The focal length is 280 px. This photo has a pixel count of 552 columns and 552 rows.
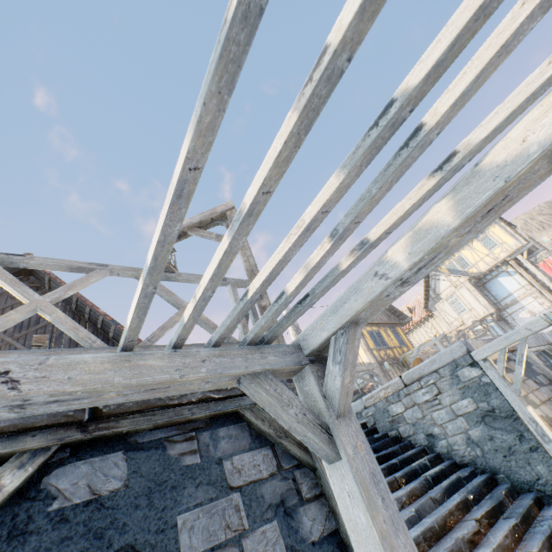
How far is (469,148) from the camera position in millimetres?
1234

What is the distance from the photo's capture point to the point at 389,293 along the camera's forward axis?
183 centimetres

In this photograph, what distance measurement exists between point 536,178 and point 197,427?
2.82 m

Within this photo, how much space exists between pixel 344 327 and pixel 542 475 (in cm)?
560

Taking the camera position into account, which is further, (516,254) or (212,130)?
(516,254)

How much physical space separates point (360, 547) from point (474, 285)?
26947 millimetres

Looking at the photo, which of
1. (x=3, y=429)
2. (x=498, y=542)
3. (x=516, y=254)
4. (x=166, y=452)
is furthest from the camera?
(x=516, y=254)

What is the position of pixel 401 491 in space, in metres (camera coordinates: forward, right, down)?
(4.59, 2.09, 3.58)

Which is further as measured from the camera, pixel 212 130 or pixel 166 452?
pixel 166 452

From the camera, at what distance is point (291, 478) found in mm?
2381

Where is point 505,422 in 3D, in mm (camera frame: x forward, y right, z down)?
(5082, 4232, 2692)

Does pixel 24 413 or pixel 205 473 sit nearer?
pixel 24 413

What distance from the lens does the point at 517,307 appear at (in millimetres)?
21453

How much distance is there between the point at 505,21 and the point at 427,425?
7.22 metres

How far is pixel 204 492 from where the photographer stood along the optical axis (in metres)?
2.03

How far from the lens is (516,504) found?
14.7ft

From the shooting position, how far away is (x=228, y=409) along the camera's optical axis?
2506 millimetres

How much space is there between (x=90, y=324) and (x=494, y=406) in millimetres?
9983

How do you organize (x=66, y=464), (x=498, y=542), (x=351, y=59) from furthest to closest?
(x=498, y=542), (x=66, y=464), (x=351, y=59)

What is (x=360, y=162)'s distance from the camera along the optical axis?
3.57 ft

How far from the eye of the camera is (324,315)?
215 cm

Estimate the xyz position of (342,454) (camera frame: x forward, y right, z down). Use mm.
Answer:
(1878, 455, 1212)

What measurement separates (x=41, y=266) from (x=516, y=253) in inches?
1124
